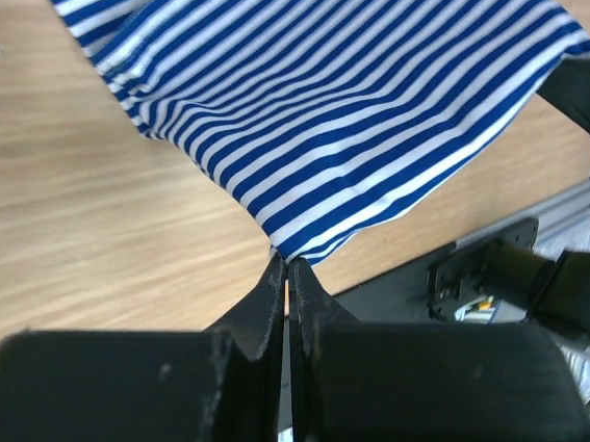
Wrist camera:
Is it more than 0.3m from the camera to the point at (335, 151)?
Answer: no
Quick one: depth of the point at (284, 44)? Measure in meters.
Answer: About 0.206m from the camera.
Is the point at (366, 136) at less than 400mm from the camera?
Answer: yes
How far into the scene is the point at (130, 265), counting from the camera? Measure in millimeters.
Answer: It's about 235mm away.
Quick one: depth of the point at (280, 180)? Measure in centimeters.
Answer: 14.9cm.
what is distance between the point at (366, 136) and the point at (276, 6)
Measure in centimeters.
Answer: ~9.7cm
